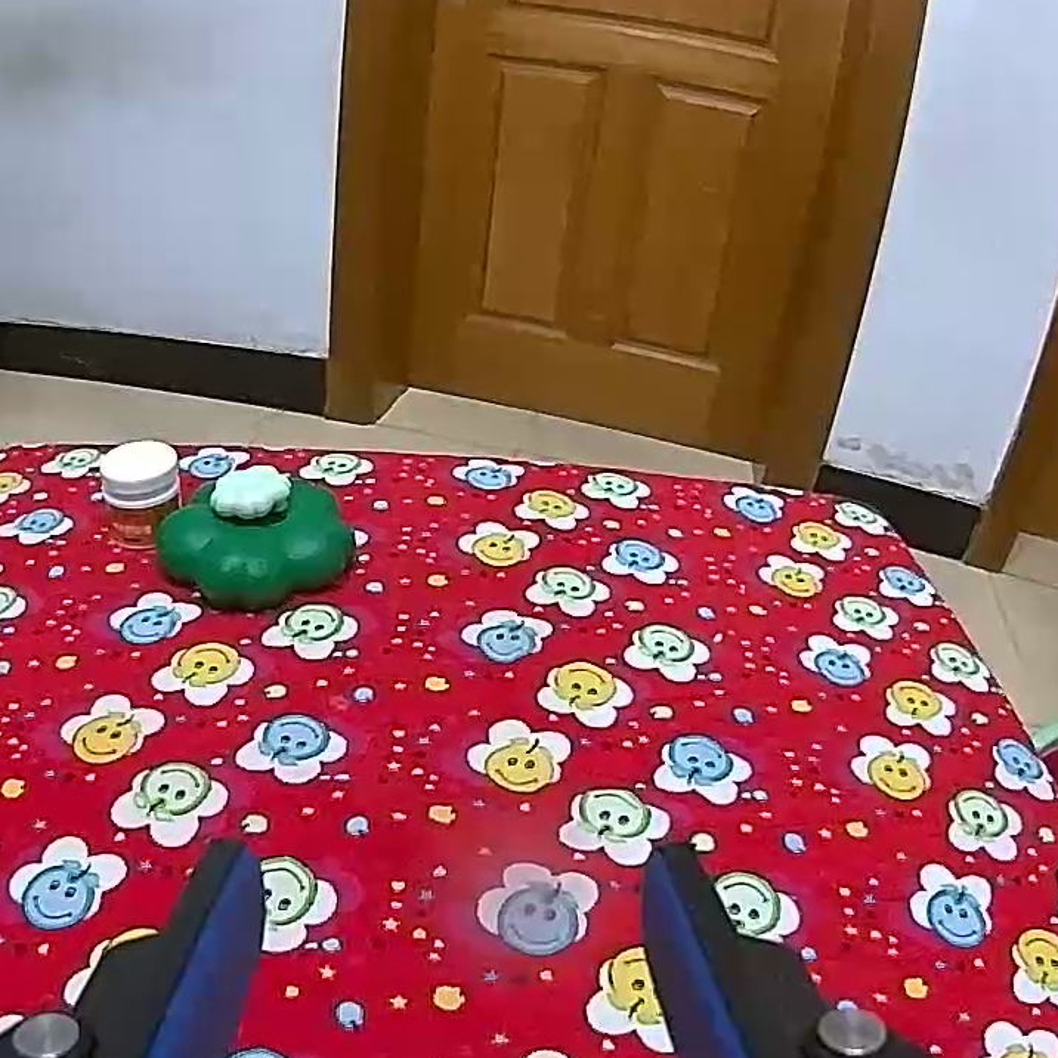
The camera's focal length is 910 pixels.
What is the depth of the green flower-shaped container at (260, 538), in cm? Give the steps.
True size ~ 9.4 cm
Edge pixels: (157, 552), (353, 542)
Apparent size = sqrt((353 - 157)**2 + (552 - 542)**2) = 196 px
Distance = focal length * true size / apparent size = 910 * 9.4 / 196 = 43.6 cm
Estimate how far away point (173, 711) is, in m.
0.349
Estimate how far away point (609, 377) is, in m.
1.830
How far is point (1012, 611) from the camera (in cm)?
150.6
